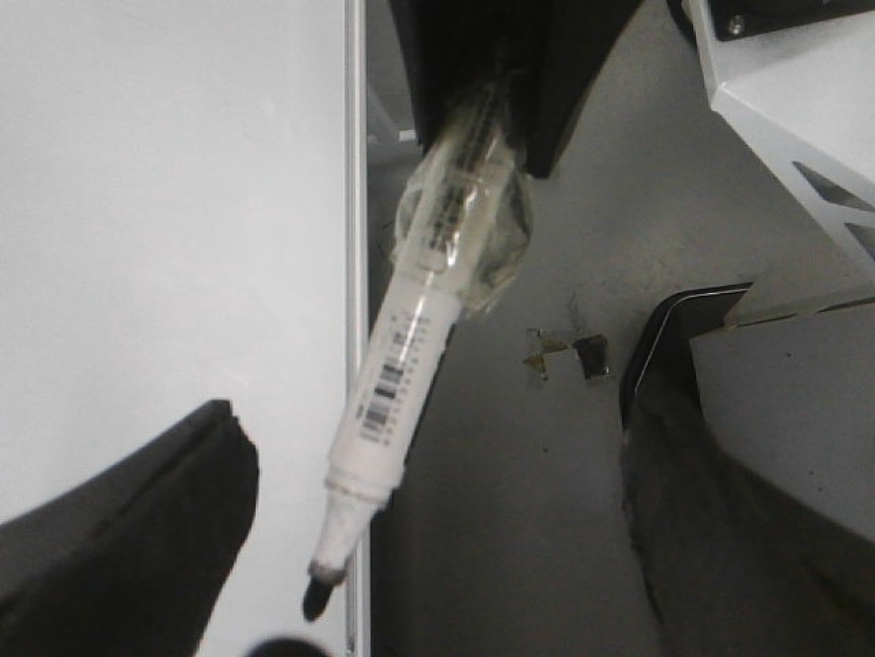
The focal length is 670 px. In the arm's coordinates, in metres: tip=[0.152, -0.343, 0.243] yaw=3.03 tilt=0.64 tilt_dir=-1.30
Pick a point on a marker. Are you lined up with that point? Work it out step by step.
Marker: pixel (404, 371)
Going straight down, the gripper lands at: (586, 468)
Gap right in the image ≈ -0.009 m
Gap up in the image ≈ 0.022 m
Image right, in the arm's axes = (cos(yaw), sin(yaw)) = (cos(3.03), sin(3.03)) = (-0.994, 0.111)
Image up, in the arm's axes = (-sin(yaw), cos(yaw)) = (-0.111, -0.994)
Move = gap right × image right + gap up × image up = -0.009 × (-0.994, 0.111) + 0.022 × (-0.111, -0.994) = (0.007, -0.023) m
New position = tip + move = (0.152, -0.343) + (0.007, -0.023) = (0.159, -0.366) m
Length of the move = √(0.007² + (-0.023)²) = 0.024 m
Lined up (within 0.02 m)? 0.024 ≥ 0.02, so no
